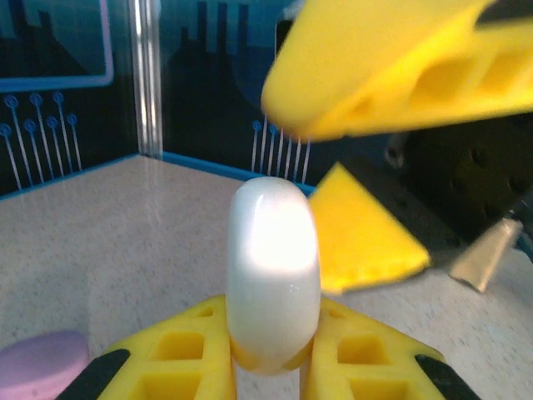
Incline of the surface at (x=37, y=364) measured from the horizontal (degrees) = 4
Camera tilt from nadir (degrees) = 65
